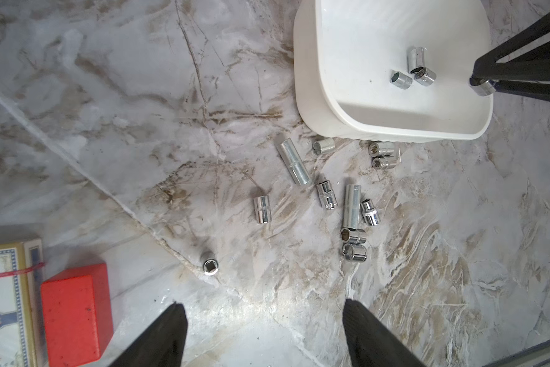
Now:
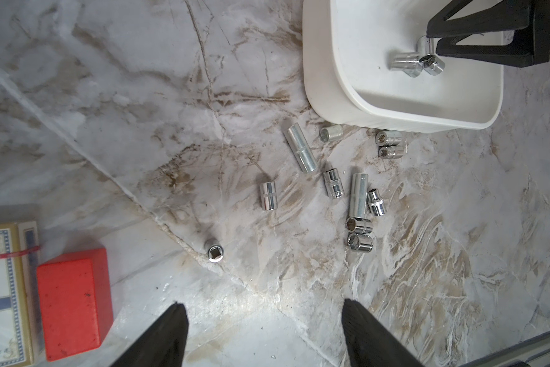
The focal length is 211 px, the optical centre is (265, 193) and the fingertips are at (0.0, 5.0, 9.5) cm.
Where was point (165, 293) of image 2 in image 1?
[163, 305]
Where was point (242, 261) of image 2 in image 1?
[238, 273]
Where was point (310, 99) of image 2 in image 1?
[302, 114]
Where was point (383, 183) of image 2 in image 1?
[377, 193]
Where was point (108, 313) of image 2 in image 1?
[108, 326]
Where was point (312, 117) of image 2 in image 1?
[304, 131]
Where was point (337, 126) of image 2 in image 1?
[329, 140]
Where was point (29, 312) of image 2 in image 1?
[34, 326]
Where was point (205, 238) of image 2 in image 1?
[201, 251]
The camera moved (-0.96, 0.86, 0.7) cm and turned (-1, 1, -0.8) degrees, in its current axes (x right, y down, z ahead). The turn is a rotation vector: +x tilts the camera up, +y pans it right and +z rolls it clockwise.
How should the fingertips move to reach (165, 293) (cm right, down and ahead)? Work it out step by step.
In image 1: (163, 305)
Lens distortion: small
With the camera's turn undone = (163, 305) rotated by (1, -1, 0.8) degrees = (158, 300)
Parallax in x = 158 - 165 = -7 px, too small to triangulate
Depth ≈ 17.9 cm
Right of the camera ≈ -8.5 cm
Down from the camera ≈ 7.9 cm
Offset = (right, down, depth) - fingertips = (-8.5, 7.9, 17.9) - (0.0, 5.0, 9.5) = (-8.5, 2.9, 8.4) cm
Is that point where the fingertips would close? no
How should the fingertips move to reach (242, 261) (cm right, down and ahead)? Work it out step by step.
In image 1: (238, 273)
Lens distortion: small
With the camera's turn undone = (238, 273) rotated by (1, -1, 0.8) degrees = (233, 269)
Parallax in x = 233 - 242 = -9 px, too small to triangulate
Depth ≈ 20.3 cm
Right of the camera ≈ -2.2 cm
Down from the camera ≈ 6.1 cm
Offset = (right, down, depth) - fingertips = (-2.2, 6.1, 20.3) - (0.0, 5.0, 9.5) = (-2.2, 1.1, 10.8) cm
Is that point where the fingertips would close? no
